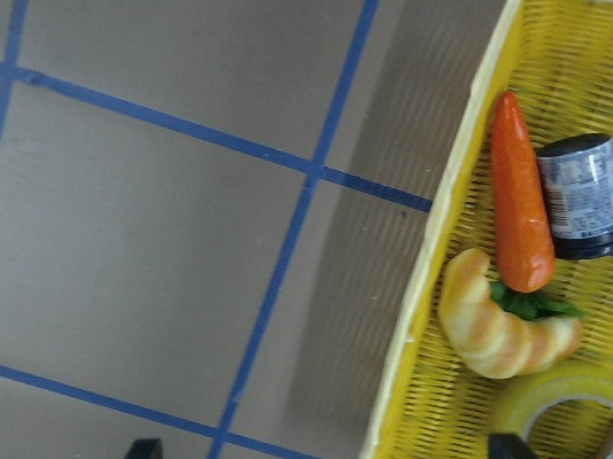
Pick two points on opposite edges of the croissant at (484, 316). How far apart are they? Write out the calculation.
Real size ≈ 9.9 cm
Opposite edges: (442, 286), (553, 364)
Apparent size = √((553 - 442)² + (364 - 286)²) = 136 px
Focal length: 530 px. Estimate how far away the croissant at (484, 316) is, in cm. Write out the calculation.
Depth = focal length · real size / apparent size = 530 · 9.9 / 136 = 38.6 cm
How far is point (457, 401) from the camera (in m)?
0.438
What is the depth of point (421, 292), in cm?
35.2
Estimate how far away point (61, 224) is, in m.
0.416
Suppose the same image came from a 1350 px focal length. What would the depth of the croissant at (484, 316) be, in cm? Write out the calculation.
Depth = focal length · real size / apparent size = 1350 · 9.9 / 136 = 98.3 cm
